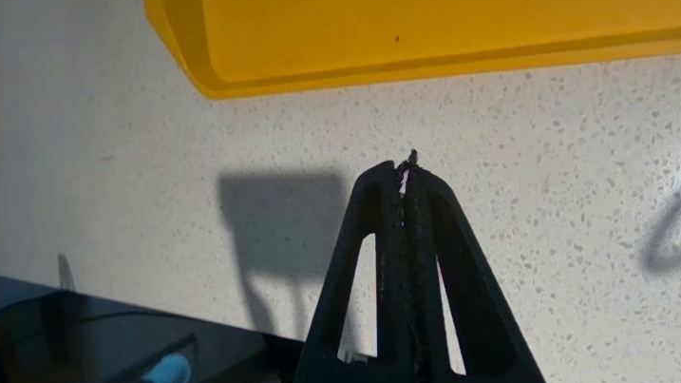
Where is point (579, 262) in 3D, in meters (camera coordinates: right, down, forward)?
(0.131, 0.039, 0.333)

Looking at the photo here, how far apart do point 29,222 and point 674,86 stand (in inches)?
27.06

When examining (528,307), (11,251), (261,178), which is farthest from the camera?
(11,251)

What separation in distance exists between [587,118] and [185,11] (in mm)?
311

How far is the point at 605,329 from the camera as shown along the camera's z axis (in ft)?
1.083

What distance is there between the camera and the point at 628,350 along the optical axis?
0.325 m

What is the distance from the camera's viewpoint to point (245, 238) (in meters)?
0.496

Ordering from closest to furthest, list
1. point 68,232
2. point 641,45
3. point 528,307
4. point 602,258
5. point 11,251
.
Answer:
point 641,45 → point 602,258 → point 528,307 → point 68,232 → point 11,251

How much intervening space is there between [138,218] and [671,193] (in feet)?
1.495

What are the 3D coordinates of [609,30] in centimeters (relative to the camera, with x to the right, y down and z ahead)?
(13.3, -7.9, 30.3)

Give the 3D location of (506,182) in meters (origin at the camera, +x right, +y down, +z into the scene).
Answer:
(0.096, -0.005, 0.351)

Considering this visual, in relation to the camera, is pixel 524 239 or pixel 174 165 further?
pixel 174 165

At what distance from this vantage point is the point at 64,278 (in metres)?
0.698

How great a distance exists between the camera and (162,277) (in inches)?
22.74

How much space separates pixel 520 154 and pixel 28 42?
1.767 feet

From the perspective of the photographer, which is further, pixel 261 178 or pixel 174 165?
pixel 174 165

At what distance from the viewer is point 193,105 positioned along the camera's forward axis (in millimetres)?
504

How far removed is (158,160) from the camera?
1.792ft

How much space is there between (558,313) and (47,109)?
0.548m

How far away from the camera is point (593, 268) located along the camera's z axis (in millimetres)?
329

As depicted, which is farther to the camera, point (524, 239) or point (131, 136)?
point (131, 136)

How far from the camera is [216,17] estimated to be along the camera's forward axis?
1.547ft

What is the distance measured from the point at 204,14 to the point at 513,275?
303mm
